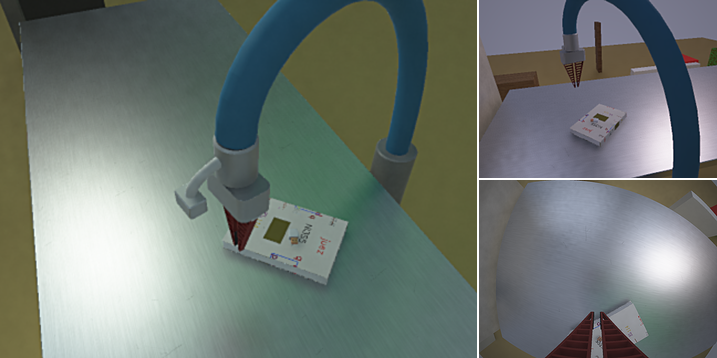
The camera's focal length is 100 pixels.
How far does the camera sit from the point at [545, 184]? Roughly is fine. 10 inches
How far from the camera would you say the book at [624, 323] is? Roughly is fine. 9 inches
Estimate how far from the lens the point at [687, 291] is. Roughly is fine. 10 inches
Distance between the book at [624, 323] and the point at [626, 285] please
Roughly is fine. 4 inches
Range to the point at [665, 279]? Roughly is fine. 10 inches
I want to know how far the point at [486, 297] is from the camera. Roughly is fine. 9 inches
